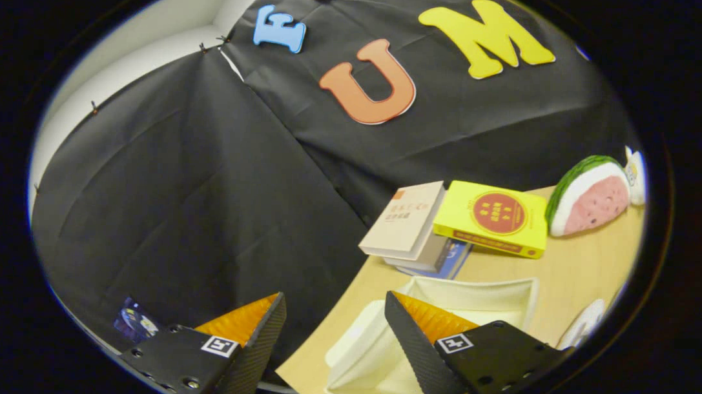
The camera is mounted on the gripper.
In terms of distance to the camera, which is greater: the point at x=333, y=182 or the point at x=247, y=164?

the point at x=333, y=182

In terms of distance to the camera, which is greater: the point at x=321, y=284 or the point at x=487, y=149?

the point at x=321, y=284

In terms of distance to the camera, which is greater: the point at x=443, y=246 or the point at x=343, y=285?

the point at x=343, y=285

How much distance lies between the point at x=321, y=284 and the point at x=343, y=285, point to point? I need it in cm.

around 12.1cm

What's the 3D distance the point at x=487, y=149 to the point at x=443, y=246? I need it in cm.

around 40.9cm

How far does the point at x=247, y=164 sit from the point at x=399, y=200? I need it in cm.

around 63.5cm

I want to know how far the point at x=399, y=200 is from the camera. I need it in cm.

around 63.2cm

